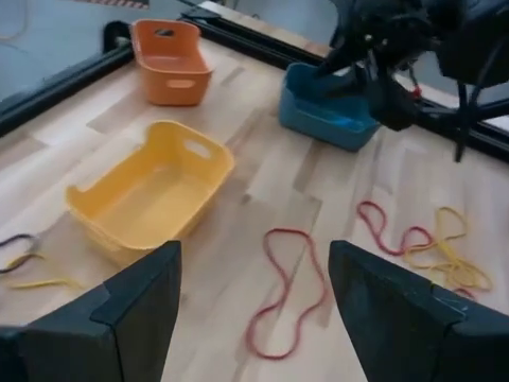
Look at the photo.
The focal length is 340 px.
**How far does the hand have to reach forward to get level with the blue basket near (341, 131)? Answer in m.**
0.378 metres

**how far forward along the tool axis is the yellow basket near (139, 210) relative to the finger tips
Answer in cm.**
23.1 centimetres

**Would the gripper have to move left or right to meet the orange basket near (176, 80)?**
Left

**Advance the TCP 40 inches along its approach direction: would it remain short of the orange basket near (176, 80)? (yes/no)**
No

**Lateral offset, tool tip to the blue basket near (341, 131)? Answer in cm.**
Right: 14.9 centimetres

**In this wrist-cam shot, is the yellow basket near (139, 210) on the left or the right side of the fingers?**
Left

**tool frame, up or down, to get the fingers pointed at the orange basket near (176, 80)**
Up

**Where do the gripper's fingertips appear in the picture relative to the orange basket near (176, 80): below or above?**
Below

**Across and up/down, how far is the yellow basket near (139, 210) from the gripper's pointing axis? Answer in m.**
Left: 0.100 metres / down: 0.081 metres

